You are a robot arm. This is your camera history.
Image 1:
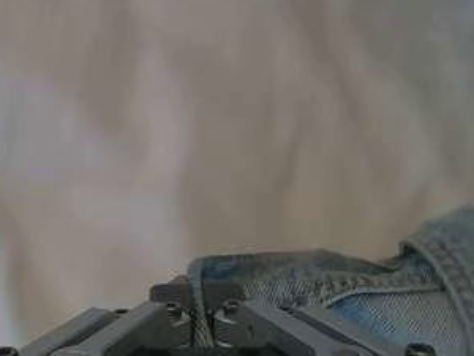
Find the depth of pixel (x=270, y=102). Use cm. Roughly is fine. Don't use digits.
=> Sixty centimetres
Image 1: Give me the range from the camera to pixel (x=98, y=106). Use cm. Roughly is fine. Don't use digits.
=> Forty-five centimetres
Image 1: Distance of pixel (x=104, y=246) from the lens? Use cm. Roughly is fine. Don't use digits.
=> Thirty-eight centimetres
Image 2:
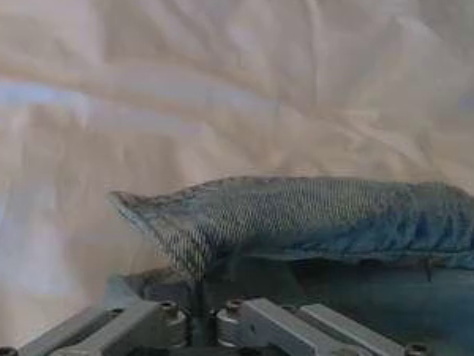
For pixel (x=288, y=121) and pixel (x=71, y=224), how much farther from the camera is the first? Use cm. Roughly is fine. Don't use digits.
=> Sixteen centimetres
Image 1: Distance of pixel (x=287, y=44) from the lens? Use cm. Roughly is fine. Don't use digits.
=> Seventy centimetres
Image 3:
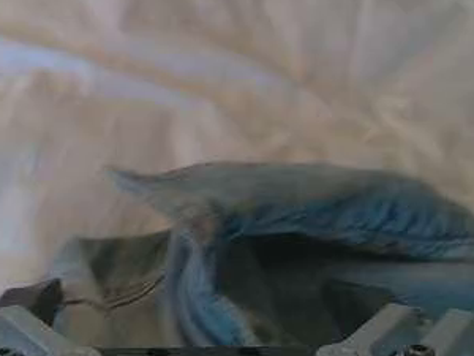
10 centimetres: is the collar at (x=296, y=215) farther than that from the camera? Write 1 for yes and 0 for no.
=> 1
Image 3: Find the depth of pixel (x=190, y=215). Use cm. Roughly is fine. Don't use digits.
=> Twenty-one centimetres
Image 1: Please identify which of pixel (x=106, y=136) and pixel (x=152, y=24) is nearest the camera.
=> Pixel (x=106, y=136)
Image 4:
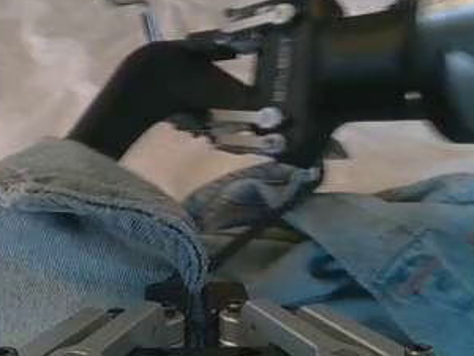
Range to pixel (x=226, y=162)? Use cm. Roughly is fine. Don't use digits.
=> Sixty-one centimetres
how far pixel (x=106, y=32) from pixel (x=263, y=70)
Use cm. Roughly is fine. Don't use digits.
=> Sixty-seven centimetres
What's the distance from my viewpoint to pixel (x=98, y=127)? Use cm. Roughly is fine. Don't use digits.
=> Thirty centimetres
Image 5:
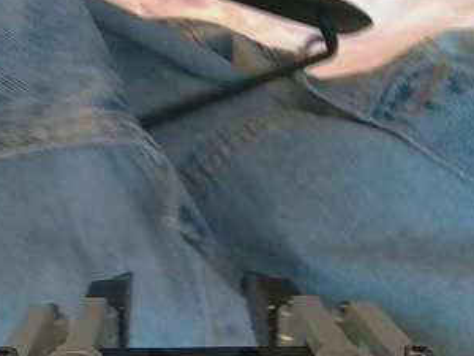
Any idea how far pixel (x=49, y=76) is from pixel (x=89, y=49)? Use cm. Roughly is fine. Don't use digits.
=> Two centimetres
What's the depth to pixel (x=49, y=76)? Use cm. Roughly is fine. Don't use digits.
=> Twenty-two centimetres
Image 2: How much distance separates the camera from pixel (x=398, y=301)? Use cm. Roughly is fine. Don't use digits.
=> Thirty centimetres
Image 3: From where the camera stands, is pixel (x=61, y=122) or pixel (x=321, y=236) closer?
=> Pixel (x=321, y=236)
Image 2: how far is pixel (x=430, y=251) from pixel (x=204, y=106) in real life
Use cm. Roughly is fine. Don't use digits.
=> Eighteen centimetres
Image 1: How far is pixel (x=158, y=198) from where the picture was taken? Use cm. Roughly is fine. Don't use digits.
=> Forty-two centimetres
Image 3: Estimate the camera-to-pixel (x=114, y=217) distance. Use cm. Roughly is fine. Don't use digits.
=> Thirty-one centimetres
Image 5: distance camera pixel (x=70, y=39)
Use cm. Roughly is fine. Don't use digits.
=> Twenty-two centimetres
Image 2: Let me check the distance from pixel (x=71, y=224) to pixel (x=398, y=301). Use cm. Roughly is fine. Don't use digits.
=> Fifteen centimetres
